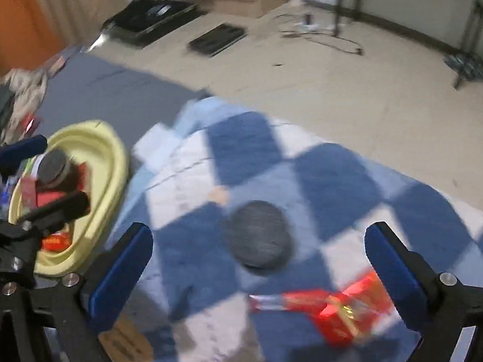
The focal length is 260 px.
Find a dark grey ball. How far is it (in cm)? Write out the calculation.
Pixel: (258, 239)
Endpoints: (230, 251), (287, 223)
Apparent span = sqrt((287 - 230)^2 + (251 - 223)^2) = 64 px
Real span ≈ 6.3 cm
Depth = focal length * real span / apparent span = 260 * 6.3 / 64 = 25.6 cm
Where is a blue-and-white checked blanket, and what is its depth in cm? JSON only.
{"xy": [218, 355], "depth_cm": 20.6}
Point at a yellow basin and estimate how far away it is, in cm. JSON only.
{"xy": [91, 141], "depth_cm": 38.1}
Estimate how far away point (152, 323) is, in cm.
22.8
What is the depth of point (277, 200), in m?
0.309
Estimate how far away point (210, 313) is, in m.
0.237
